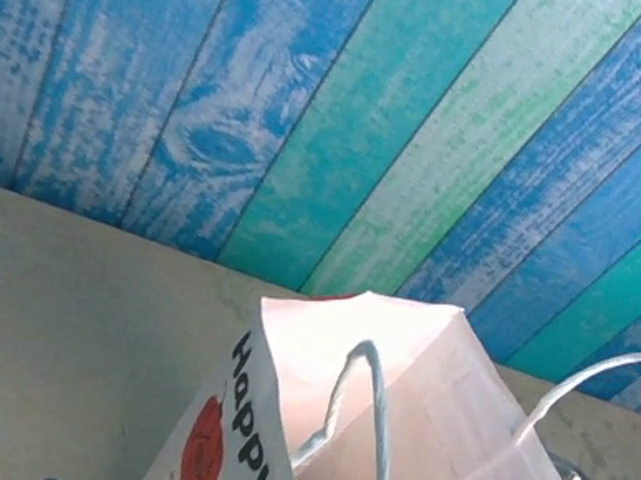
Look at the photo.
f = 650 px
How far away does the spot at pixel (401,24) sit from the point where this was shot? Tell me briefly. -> Depth: 50.6 cm.
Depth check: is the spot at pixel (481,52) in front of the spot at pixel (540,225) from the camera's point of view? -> Yes
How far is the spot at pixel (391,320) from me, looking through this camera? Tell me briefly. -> 29.8 cm.
